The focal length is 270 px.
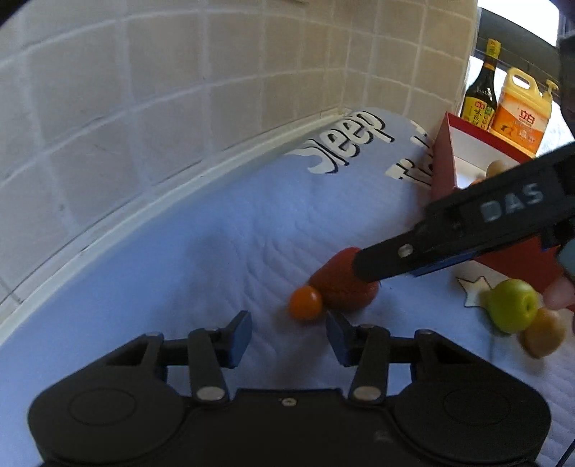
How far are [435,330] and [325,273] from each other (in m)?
0.092

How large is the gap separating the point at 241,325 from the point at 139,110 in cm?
17.8

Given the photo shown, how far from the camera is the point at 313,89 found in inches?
12.94

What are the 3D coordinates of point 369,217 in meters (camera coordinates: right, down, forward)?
(0.072, -0.032, 0.248)

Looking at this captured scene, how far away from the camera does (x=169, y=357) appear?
0.084 m

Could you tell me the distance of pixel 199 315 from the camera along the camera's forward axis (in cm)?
15.9

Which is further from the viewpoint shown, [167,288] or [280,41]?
[280,41]

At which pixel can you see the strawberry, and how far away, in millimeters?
[345,291], 158 millimeters

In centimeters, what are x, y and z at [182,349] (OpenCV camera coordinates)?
(-4.1, 3.5, 8.5)

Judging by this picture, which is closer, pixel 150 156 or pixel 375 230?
pixel 150 156

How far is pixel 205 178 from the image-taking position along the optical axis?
248mm

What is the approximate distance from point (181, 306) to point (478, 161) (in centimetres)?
44.3

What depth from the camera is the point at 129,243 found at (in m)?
0.191

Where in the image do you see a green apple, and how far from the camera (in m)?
[512, 305], 0.150 m

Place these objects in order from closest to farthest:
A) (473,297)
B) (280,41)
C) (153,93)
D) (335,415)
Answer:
(335,415)
(153,93)
(473,297)
(280,41)

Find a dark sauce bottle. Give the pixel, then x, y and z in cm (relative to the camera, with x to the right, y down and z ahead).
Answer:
(482,93), at (42.3, -35.7, 41.4)

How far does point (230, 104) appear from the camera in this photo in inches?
9.20

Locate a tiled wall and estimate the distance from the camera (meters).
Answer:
[144,107], 0.163 meters

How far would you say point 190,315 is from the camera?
0.158 m

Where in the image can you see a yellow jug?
(518, 107)

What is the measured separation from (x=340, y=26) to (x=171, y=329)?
433 millimetres

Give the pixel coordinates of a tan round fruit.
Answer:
(541, 338)

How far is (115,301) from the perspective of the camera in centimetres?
15.4
